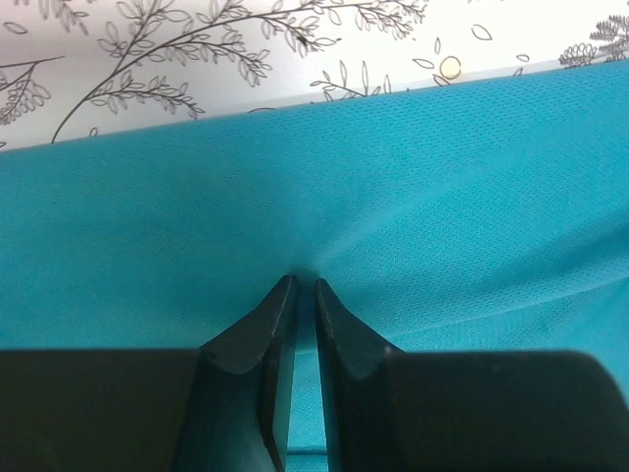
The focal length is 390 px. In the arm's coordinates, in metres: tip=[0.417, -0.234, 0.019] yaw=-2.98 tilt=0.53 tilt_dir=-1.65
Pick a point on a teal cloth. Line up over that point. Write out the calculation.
Teal cloth: pixel (462, 210)
Where the gripper would land: (302, 284)
Error right in the image ≈ 0.060 m
Error up in the image ≈ 0.029 m
Image right, in the arm's axes = (cos(yaw), sin(yaw)) = (cos(-2.98), sin(-2.98)) = (-0.987, -0.161)
Image up, in the arm's axes = (-sin(yaw), cos(yaw)) = (0.161, -0.987)
Move = error right · image right + error up · image up = 0.060 · (-0.987, -0.161) + 0.029 · (0.161, -0.987) = (-0.055, -0.038) m
Target = tip + move = (0.417, -0.234) + (-0.055, -0.038) = (0.362, -0.272) m
Length of the move = √((-0.055)² + (-0.038)²) = 0.067 m
Lined up before the move (within 0.02 m)? 0.067 ≥ 0.02, so no
